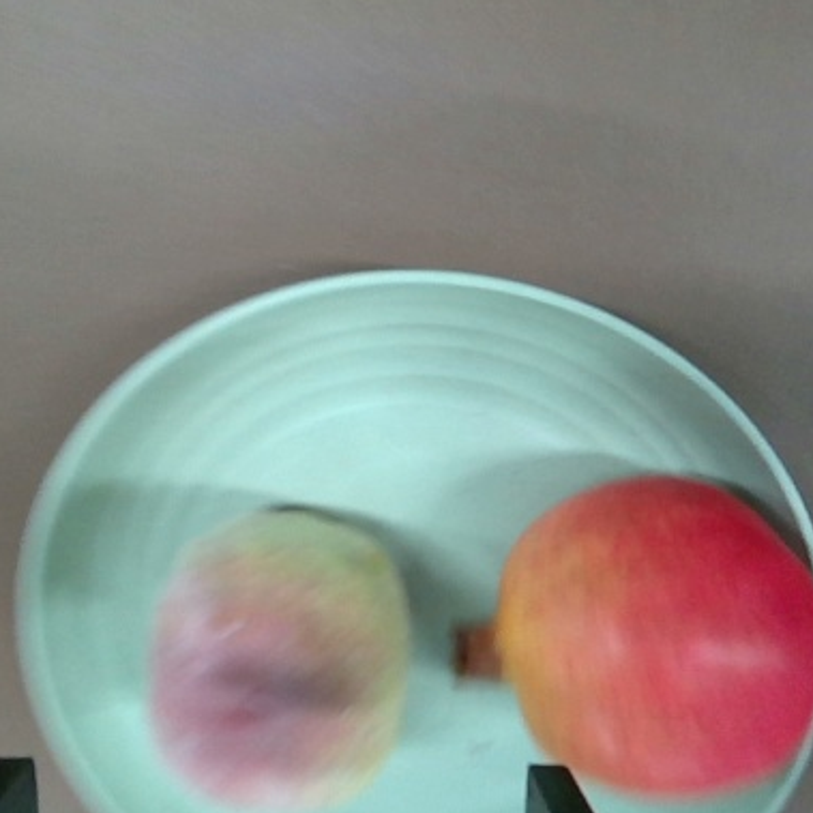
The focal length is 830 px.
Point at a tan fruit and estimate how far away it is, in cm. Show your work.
Location: (282, 661)
Endpoints: (281, 509), (281, 809)
Size in the image = 809 - 509 = 300 px
Physical size ≈ 8.0 cm
Distance = focal length · physical size / size in the image = 830 · 8.0 / 300 = 22.1 cm
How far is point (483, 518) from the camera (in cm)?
24.0
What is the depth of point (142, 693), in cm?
27.4
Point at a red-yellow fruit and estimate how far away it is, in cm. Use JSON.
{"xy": [659, 638], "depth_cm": 18.6}
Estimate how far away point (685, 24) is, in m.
0.199
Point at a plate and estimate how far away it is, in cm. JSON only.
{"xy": [402, 436], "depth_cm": 23.5}
